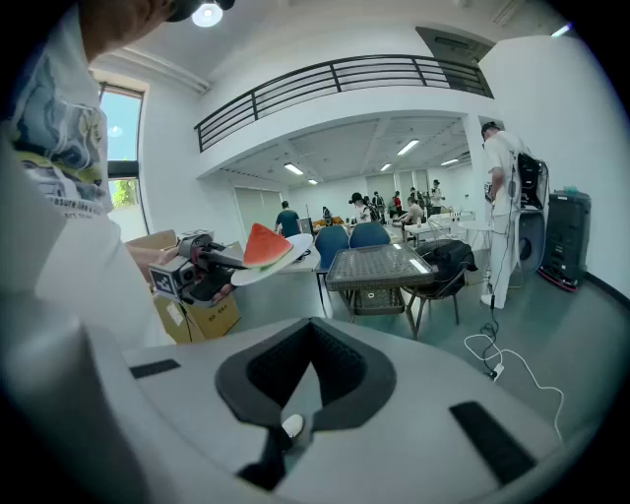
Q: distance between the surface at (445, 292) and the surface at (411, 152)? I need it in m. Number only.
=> 5.422
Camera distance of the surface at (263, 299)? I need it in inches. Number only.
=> 83.4
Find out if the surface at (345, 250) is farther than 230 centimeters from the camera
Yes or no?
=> no
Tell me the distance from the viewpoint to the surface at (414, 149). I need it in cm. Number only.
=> 372.4
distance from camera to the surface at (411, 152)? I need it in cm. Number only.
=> 402.3
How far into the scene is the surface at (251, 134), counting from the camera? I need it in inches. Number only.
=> 82.3
